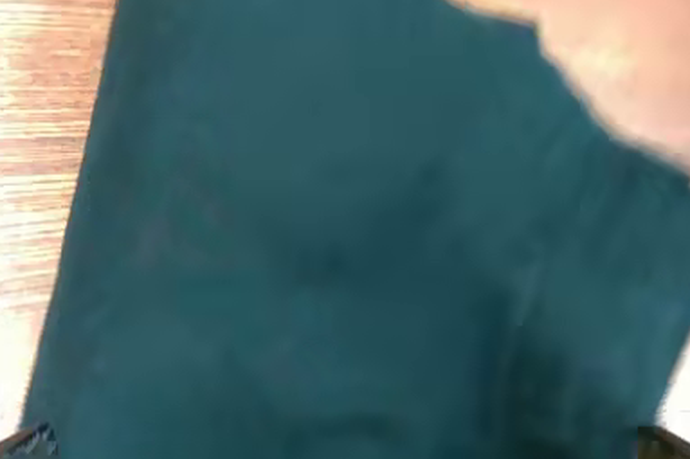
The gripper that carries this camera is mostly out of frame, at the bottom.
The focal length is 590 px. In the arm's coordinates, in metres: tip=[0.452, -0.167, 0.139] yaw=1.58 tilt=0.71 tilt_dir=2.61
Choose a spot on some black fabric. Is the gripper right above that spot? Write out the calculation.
Black fabric: at (388, 274)
Where the gripper would land: (194, 380)
Error right in the picture ≈ 0.086 m
Error up in the picture ≈ 0.046 m
Picture right, in the arm's axes = (cos(yaw), sin(yaw)) = (cos(1.58), sin(1.58)) = (-0.009, 1.000)
Picture up, in the arm's axes = (-sin(yaw), cos(yaw)) = (-1.000, -0.009)
Move = error right × picture right + error up × picture up = 0.086 × (-0.009, 1.000) + 0.046 × (-1.000, -0.009) = (-0.047, 0.086) m
New position = tip + move = (0.452, -0.167) + (-0.047, 0.086) = (0.405, -0.081) m
Distance to move = √((-0.047)² + 0.086²) = 0.098 m
Lined up (within 0.02 m)? 0.098 ≥ 0.02, so no
